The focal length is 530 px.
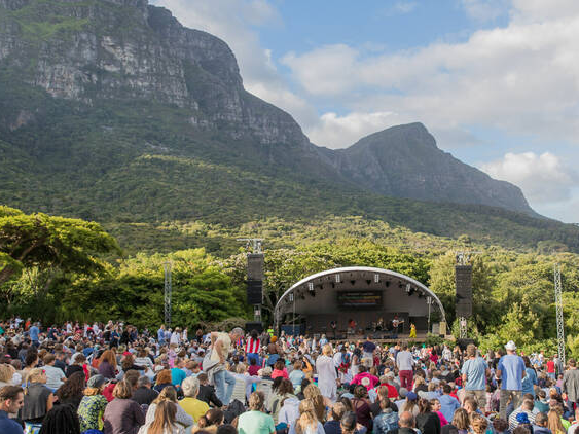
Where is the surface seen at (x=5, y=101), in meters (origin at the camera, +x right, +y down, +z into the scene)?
(-41.79, -17.07, 80.89)

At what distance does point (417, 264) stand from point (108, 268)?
1948cm

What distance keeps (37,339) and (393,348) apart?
932cm

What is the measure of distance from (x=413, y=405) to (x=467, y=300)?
1948cm

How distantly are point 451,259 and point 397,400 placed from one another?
2767 centimetres

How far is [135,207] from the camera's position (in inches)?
2284

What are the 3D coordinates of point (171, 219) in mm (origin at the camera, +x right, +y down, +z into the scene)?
(-12183, 271, 55798)

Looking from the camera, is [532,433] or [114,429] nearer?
[114,429]

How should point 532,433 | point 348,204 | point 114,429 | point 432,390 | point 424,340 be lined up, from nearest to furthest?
1. point 114,429
2. point 532,433
3. point 432,390
4. point 424,340
5. point 348,204

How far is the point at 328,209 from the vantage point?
70.4 metres

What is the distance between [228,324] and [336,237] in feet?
109

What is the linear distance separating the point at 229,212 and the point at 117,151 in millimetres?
22653

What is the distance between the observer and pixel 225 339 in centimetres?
601

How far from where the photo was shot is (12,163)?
2395 inches

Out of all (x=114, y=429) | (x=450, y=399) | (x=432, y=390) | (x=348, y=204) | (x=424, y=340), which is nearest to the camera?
(x=114, y=429)

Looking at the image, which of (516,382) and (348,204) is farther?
(348,204)

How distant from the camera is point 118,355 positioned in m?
8.80

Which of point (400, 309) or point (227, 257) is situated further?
point (227, 257)

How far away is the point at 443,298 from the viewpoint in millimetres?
30623

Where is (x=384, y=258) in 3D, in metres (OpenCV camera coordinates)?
(6.48, 2.85, 36.12)

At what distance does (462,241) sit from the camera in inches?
2740

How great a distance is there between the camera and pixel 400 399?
6.19 metres

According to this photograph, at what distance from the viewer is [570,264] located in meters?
54.0
